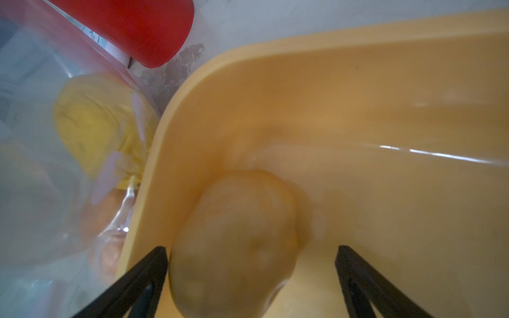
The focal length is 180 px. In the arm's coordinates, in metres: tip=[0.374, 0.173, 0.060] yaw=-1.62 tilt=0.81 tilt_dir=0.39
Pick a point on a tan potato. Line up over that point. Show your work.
Tan potato: at (232, 266)
Spot straight below the gripper: (252, 259)
Gap right in the picture ≈ -0.008 m
Gap up in the picture ≈ -0.001 m
Picture right, in the arm's axes = (cos(yaw), sin(yaw)) = (cos(-1.62), sin(-1.62)) = (-0.049, -0.999)
Picture up, in the arm's axes = (-sin(yaw), cos(yaw)) = (0.999, -0.049)
Move = gap right * picture right + gap up * picture up = -0.008 * (-0.049, -0.999) + (-0.001) * (0.999, -0.049) = (-0.001, 0.008) m
Target = tip + move = (0.374, 0.173) + (-0.001, 0.008) = (0.373, 0.181) m
Length of the move = sqrt((-0.001)^2 + 0.008^2) = 0.008 m
Lined up before the move (within 0.02 m)? 0.008 < 0.02, so yes
